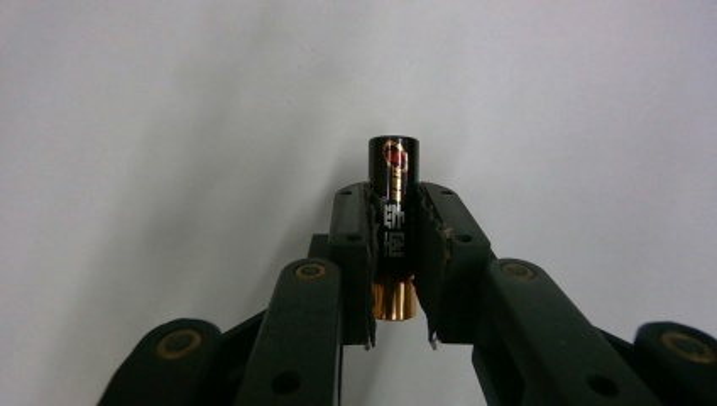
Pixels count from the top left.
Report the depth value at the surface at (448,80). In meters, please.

0.138 m

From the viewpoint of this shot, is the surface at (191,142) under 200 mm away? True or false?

true

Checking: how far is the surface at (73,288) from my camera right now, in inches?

5.3 in

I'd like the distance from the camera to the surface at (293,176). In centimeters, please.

13.7 cm

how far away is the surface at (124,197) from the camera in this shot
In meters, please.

0.136 m

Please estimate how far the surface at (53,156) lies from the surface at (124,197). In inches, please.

1.2 in

